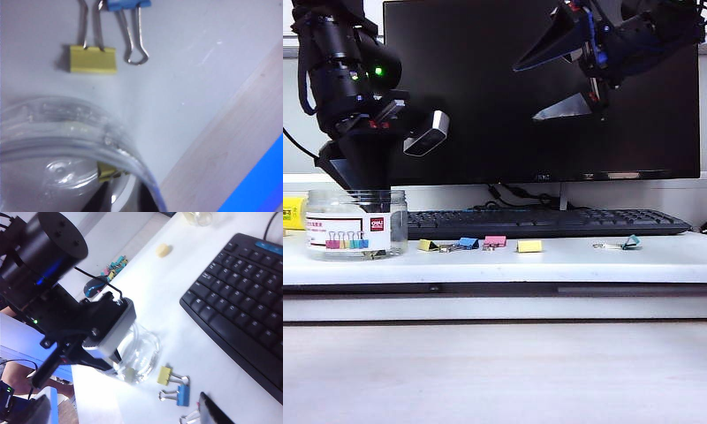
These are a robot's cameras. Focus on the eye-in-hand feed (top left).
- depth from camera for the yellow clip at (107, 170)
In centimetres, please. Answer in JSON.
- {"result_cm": 13.5}
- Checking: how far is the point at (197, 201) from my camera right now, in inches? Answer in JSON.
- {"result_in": 10.2}
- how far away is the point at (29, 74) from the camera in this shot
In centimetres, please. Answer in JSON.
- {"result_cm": 11.3}
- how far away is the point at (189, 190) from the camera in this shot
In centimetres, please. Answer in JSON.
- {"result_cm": 25.0}
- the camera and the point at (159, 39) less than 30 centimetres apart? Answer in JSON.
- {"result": true}
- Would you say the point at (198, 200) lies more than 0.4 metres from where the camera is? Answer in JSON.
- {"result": false}
